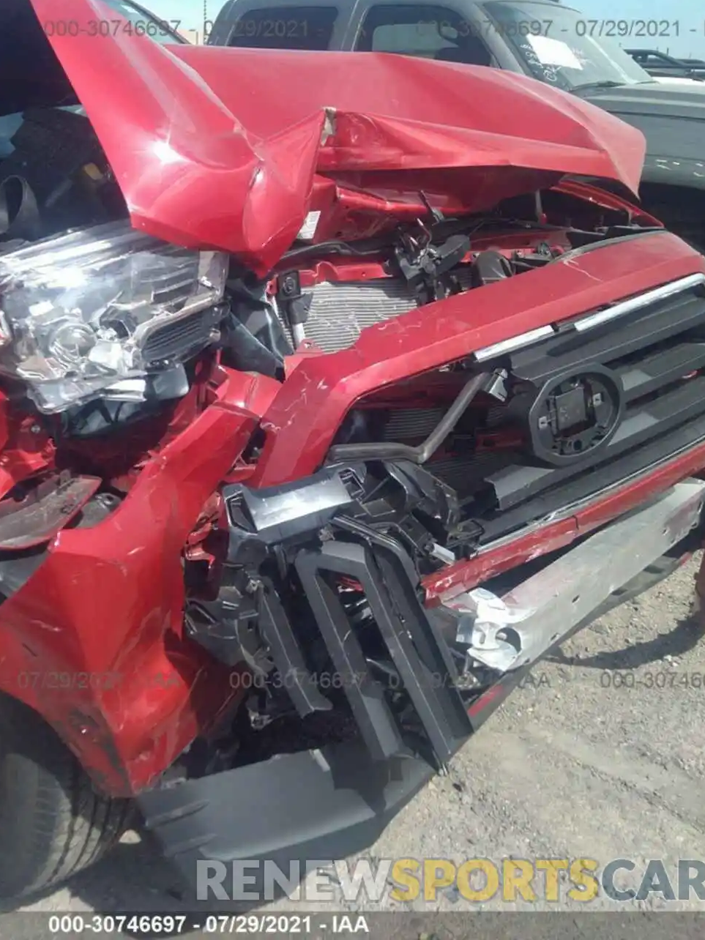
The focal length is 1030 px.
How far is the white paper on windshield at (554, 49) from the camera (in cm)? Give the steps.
Opposite edges: (526, 36), (582, 68)
Real size ≈ 37.2 cm
Size in the image = √((582 − 526)² + (68 − 36)²) = 64 px
Distance = focal length × real size ÷ size in the image = 1030 × 37.2 ÷ 64 = 598.7 cm
